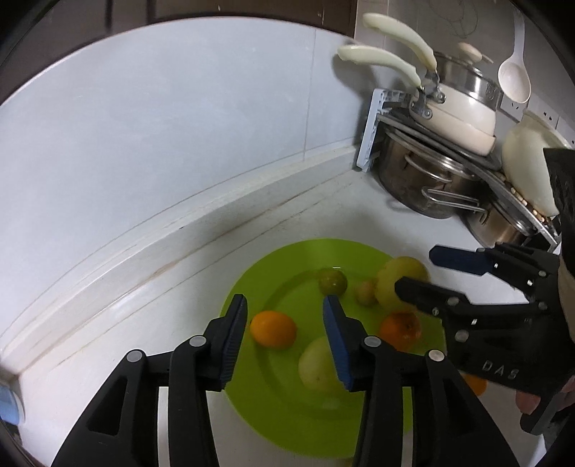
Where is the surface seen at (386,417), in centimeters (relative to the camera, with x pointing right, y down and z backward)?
(2.8, 4.8, -4.2)

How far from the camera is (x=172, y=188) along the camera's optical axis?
0.657ft

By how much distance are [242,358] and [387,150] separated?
365mm

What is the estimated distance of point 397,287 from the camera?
0.451 ft

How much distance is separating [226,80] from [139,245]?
0.188 m

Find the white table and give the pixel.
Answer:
[90,373]

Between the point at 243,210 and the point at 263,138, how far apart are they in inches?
3.66

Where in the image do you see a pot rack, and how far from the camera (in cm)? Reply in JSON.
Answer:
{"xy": [444, 142], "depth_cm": 23.7}

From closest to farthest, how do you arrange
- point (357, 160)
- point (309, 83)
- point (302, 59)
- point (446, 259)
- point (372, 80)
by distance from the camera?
1. point (446, 259)
2. point (302, 59)
3. point (309, 83)
4. point (372, 80)
5. point (357, 160)

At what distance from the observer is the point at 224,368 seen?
0.234 feet

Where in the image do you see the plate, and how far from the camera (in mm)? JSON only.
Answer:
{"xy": [251, 287], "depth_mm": 206}

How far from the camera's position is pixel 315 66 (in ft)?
0.692

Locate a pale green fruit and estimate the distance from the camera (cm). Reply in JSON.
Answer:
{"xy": [318, 365], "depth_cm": 13.6}

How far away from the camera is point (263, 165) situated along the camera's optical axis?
0.270 meters

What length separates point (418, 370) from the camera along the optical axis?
6.2 cm

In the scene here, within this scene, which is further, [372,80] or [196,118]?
[372,80]

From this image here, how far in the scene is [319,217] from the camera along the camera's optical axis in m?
0.305

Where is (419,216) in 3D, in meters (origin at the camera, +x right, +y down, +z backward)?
(0.230, -0.047, -0.324)

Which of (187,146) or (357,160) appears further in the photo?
(357,160)

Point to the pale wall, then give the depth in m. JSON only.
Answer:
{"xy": [143, 143], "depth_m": 0.150}

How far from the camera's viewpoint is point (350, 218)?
308 millimetres

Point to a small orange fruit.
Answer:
(474, 384)

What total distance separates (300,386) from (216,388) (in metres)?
0.119
